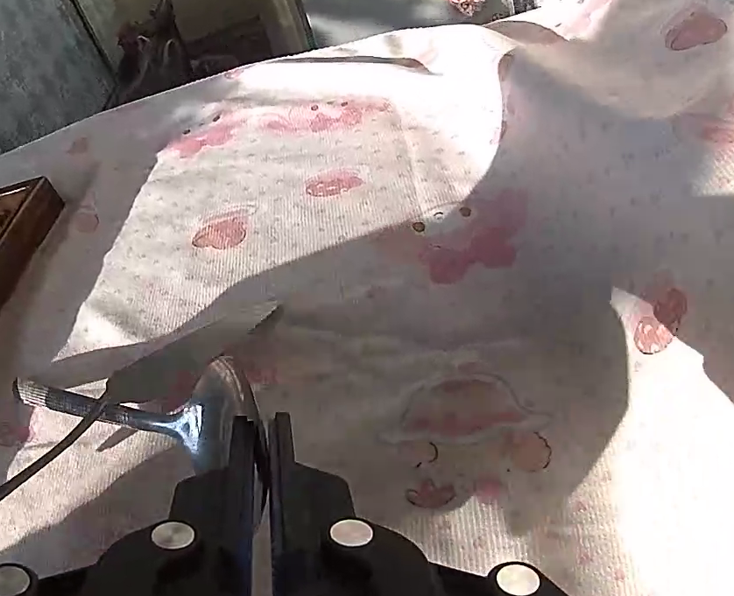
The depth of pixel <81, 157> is 360 millimeters.
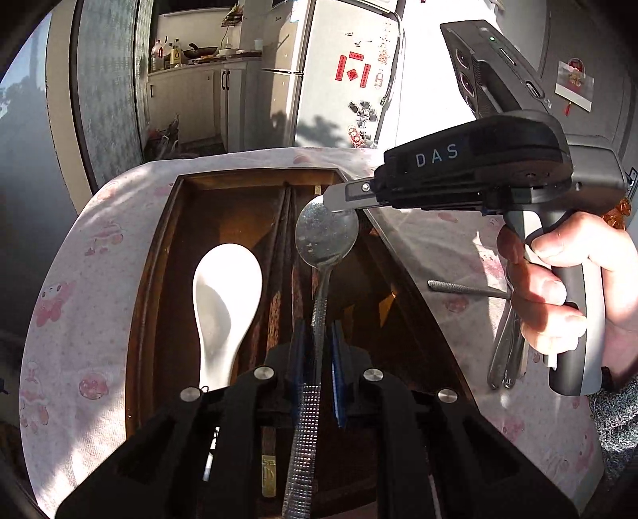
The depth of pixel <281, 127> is 737 millimeters.
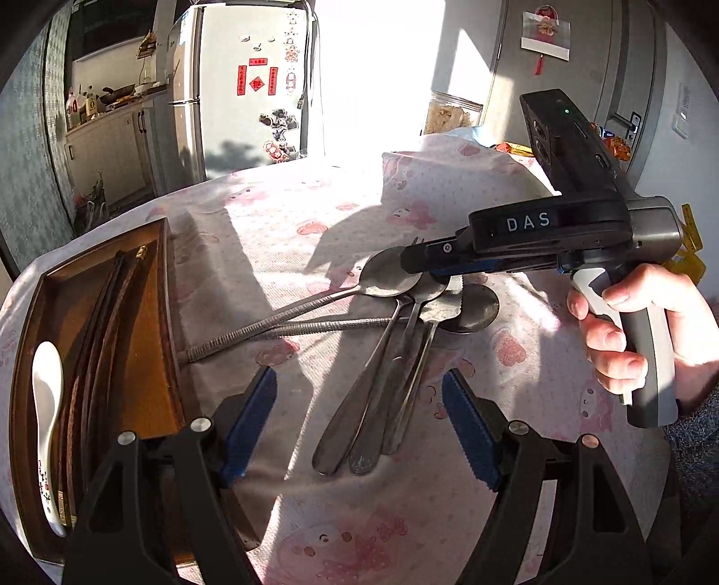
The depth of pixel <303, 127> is 815 millimeters.
